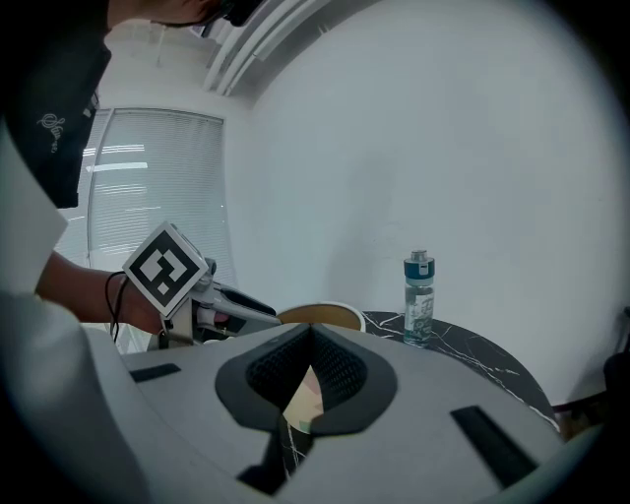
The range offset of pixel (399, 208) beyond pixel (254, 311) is 36.9 cm.
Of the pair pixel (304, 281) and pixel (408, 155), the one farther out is pixel (304, 281).
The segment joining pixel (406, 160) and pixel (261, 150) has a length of 92.7 cm.
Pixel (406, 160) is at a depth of 48.7 cm.
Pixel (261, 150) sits 91.0 cm from the camera.
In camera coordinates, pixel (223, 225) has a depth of 114.1 cm.
